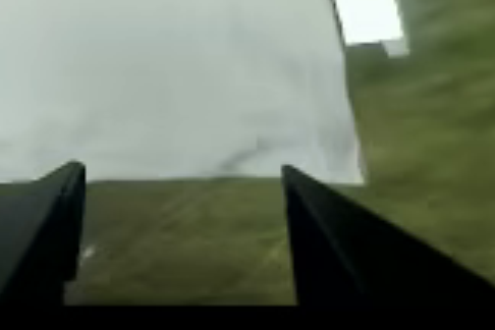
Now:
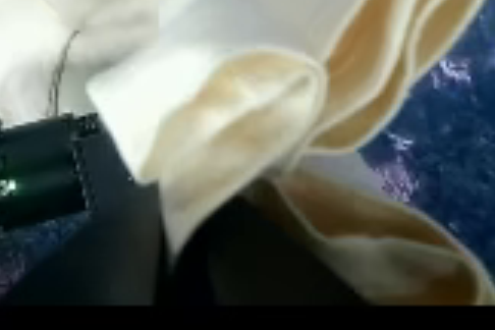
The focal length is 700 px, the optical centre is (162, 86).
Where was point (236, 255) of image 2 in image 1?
on the gripper
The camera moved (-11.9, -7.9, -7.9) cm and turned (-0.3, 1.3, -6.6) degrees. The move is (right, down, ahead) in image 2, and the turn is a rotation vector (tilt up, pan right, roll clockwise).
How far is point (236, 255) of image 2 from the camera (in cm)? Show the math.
Match in image 1: it moves with the camera, so can't triangulate
Depth by eye: about 11.5 cm
